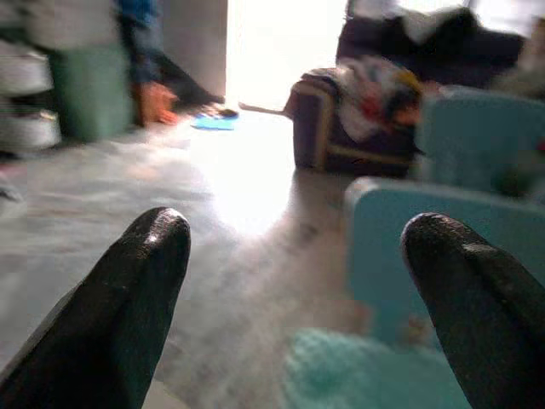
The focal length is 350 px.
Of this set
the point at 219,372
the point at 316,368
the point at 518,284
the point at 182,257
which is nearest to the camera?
the point at 518,284

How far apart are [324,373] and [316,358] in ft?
0.085

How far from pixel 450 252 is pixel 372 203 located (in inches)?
16.43

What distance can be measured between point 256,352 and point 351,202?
25.86 inches

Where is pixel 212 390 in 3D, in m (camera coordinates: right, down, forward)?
(-0.165, 0.473, 0.882)

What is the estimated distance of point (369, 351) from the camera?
0.482m

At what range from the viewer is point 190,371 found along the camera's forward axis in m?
0.917

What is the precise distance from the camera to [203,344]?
990mm

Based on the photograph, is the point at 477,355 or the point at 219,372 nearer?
the point at 477,355

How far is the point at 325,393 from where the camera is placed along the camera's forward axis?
0.429 m

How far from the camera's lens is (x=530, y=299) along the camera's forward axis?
64mm

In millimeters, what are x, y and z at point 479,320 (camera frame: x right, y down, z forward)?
(41, 23, 70)

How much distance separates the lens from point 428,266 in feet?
0.299

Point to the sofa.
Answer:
(307,128)

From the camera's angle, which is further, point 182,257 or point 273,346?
point 273,346

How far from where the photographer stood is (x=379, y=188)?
1.588 ft

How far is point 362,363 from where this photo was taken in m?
0.462

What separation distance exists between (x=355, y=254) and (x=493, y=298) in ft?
1.505
